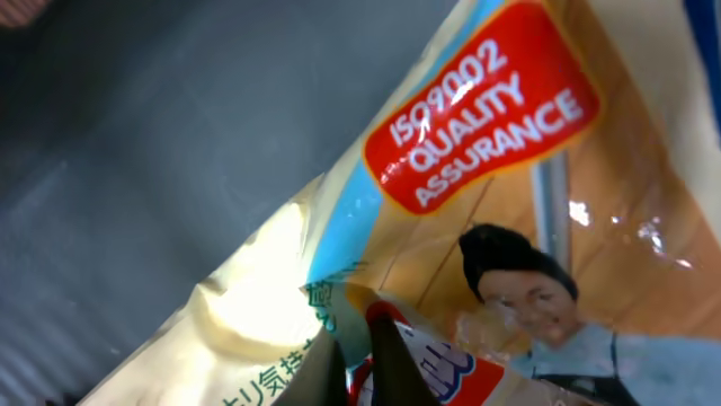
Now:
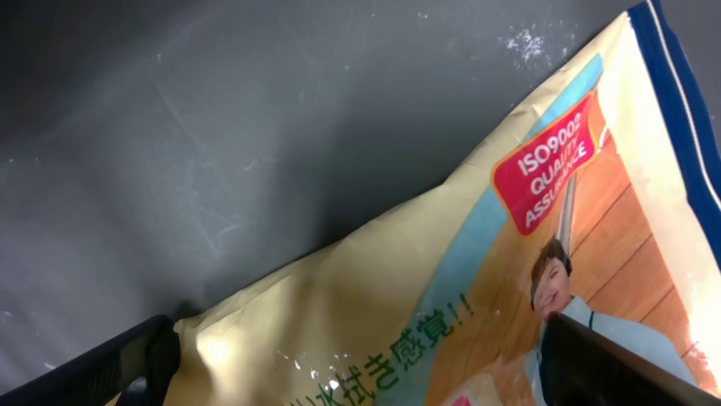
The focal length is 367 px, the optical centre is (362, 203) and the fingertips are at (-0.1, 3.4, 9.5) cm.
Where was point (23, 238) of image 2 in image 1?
[78, 235]
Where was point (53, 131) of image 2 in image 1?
[94, 133]
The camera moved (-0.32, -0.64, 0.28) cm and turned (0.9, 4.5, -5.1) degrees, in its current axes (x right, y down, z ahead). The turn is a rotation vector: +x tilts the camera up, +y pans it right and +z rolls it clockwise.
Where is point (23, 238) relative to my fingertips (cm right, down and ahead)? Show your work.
Same point in image 1: (78, 235)
Lens distortion: small
Corrected for the turn = (78, 235) rotated by (-0.9, -4.5, 5.1) degrees = (26, 215)
Disparity in y = 215 - 238 = -23 px
Pixels from centre = 215 - 203 = 12 px
Depth = (focal length · move down - pixels from centre · move ahead) / disparity = (367 · (-0.64) - 12 · 0.28) / (-23) = (-234.88 - 3.36) / (-23) = -238.24 / (-23) = 10.4 cm
Right of the camera = (x - centre x) · depth / focal length = (23 - 362) · 10.4 / 367 = -9.6 cm
Down from the camera = (y - centre y) · depth / focal length = (238 - 203) · 10.4 / 367 = 1.0 cm
From the fingertips = (right, down, depth) - fingertips = (-9.6, 1.0, 10.4) - (-0.1, 3.4, 9.5) = (-9.5, -2.4, 0.9) cm
Between the fingers? no
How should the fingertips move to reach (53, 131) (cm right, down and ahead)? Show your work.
Same point in image 1: (94, 133)
Lens distortion: small
Corrected for the turn = (94, 133) rotated by (-0.9, -4.5, 5.1) degrees = (56, 108)
Disparity in y = 108 - 131 = -23 px
Pixels from centre = 108 - 203 = -95 px
Depth = (focal length · move down - pixels from centre · move ahead) / disparity = (367 · (-0.64) - (-95) · 0.28) / (-23) = (-234.88 - (-26.6)) / (-23) = -208.28 / (-23) = 9.1 cm
Right of the camera = (x - centre x) · depth / focal length = (53 - 362) · 9.1 / 367 = -7.7 cm
Down from the camera = (y - centre y) · depth / focal length = (131 - 203) · 9.1 / 367 = -1.8 cm
From the fingertips = (right, down, depth) - fingertips = (-7.7, -1.8, 9.1) - (-0.1, 3.4, 9.5) = (-7.6, -5.2, -0.4) cm
Between the fingers? no
